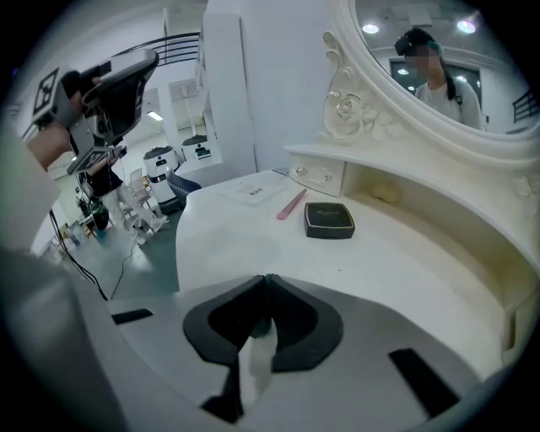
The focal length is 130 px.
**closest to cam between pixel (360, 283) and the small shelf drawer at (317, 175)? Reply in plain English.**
Pixel (360, 283) is the nearer one.

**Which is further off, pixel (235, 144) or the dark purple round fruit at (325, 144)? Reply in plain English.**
There isn't a dark purple round fruit in this view.

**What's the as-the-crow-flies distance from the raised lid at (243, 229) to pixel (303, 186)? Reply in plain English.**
I can't spot any raised lid.

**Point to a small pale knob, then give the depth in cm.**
(386, 193), 21 cm

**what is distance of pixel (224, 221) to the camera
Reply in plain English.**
I'd estimate 22 cm.

